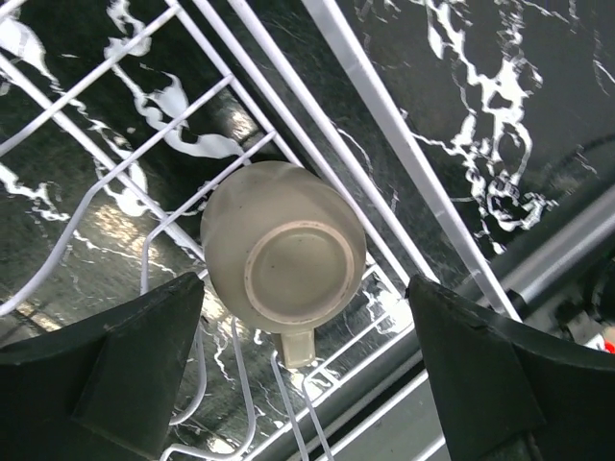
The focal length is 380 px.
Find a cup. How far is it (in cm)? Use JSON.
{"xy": [284, 250], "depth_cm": 12.6}
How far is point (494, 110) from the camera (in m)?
0.218
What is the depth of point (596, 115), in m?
0.239
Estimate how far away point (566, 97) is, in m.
0.228
